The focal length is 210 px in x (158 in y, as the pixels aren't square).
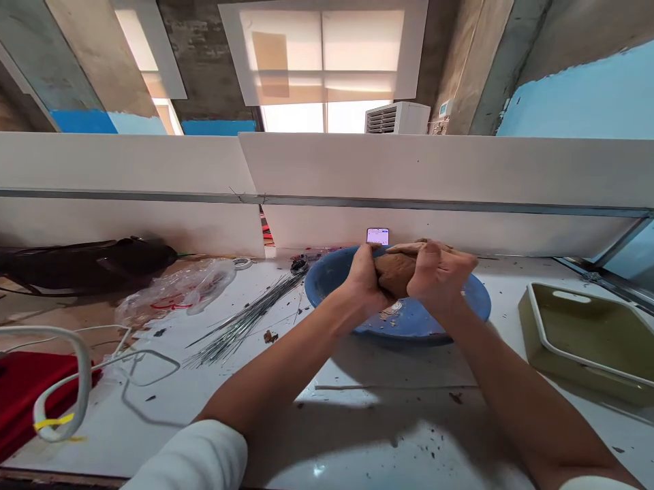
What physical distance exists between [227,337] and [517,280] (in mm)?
867

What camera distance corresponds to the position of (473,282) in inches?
17.49

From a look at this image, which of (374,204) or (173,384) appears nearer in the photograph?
(173,384)

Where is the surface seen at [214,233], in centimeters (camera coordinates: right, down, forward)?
(-42.3, -5.9, 84.8)

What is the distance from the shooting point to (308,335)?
0.26 meters

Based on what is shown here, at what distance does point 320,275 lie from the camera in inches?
19.30

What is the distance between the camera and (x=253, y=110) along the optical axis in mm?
3733

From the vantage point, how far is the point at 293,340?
0.27 m

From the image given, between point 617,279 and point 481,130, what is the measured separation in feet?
5.68

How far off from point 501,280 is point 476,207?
1.078 feet

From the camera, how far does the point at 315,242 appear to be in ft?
3.02

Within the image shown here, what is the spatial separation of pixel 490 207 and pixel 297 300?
717mm

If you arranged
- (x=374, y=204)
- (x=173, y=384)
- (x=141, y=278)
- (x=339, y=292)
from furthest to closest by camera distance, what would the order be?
(x=141, y=278) > (x=374, y=204) > (x=173, y=384) > (x=339, y=292)

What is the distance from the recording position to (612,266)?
719mm

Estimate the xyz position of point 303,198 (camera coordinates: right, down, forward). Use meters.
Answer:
(-0.070, -0.193, 0.672)

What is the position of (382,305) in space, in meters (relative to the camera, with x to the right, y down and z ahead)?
(0.073, 0.104, 0.269)

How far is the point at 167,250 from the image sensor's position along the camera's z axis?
2.808 feet

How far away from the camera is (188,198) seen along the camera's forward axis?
0.72 metres

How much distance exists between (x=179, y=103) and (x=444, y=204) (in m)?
5.36

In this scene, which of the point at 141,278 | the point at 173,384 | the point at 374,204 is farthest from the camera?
the point at 141,278

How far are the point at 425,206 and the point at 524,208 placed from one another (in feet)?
1.11
